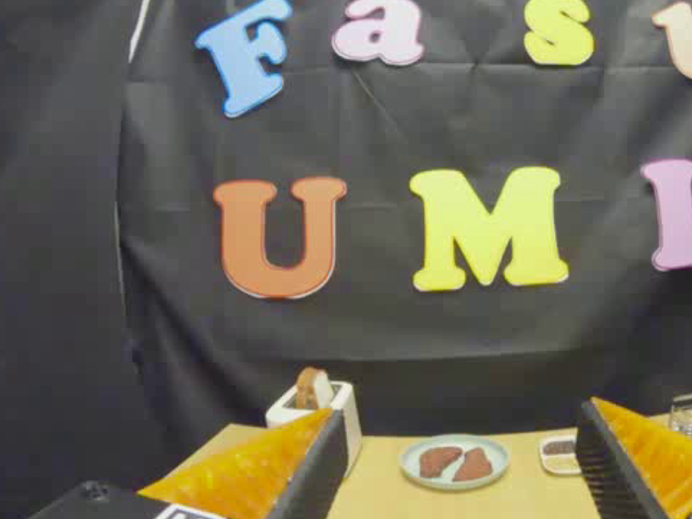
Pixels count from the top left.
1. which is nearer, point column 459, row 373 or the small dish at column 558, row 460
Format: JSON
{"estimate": "small dish at column 558, row 460"}
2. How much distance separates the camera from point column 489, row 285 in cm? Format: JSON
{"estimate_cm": 97}
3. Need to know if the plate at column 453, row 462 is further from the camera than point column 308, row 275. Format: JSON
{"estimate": false}
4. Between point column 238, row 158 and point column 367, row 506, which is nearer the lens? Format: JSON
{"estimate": "point column 367, row 506"}
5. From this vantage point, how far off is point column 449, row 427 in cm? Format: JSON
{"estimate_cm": 96}
